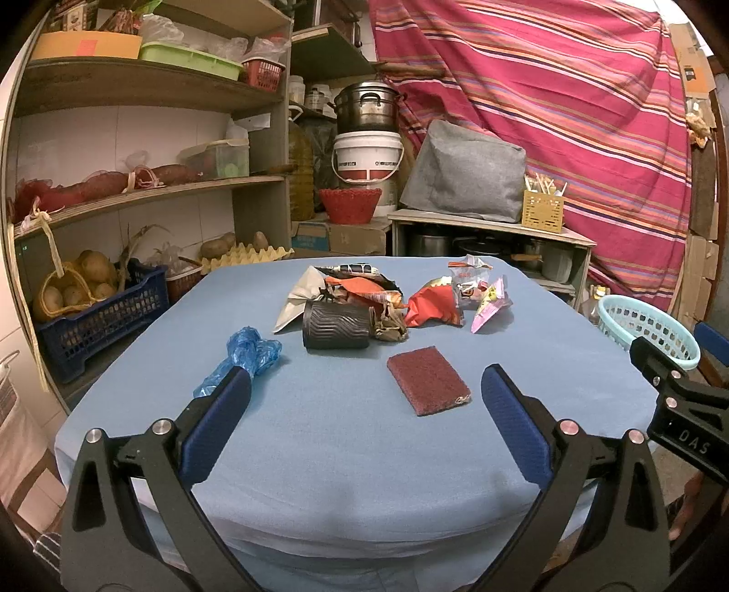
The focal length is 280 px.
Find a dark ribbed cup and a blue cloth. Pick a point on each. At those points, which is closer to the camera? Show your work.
Dark ribbed cup: at (332, 325), depth ≈ 30.3 cm
Blue cloth: at (330, 467), depth ≈ 18.2 cm
Compare the depths: 18.2 < 30.3
Closer: blue cloth
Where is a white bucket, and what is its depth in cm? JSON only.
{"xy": [368, 157], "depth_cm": 106.7}
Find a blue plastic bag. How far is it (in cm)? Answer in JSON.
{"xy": [249, 352], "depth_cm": 26.7}
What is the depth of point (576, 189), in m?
0.95
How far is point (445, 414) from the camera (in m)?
0.23
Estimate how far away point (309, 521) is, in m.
0.14
